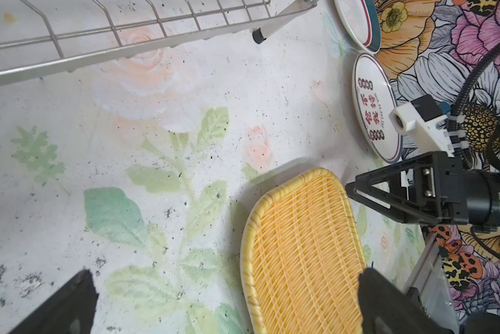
**Need to know: does aligning with the yellow woven plate near [303, 262] require a leftward move of the jaws? Reply YES or NO.**
NO

**Along the gripper's forward direction, how far do the fingertips have left to the yellow woven plate near [303, 262]? Tell me briefly.**
About 0.140 metres, forward only.

